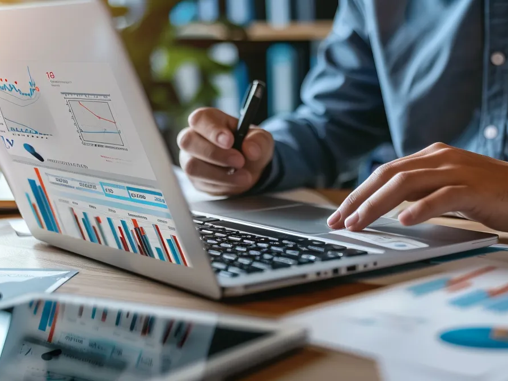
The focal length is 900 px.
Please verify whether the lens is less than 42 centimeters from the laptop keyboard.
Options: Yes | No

No

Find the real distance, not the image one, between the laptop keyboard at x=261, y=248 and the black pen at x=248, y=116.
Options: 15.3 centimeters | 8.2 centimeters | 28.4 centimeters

28.4 centimeters

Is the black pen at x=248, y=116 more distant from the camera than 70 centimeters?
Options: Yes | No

Yes

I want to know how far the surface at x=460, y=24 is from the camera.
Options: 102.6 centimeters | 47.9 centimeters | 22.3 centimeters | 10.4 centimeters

102.6 centimeters

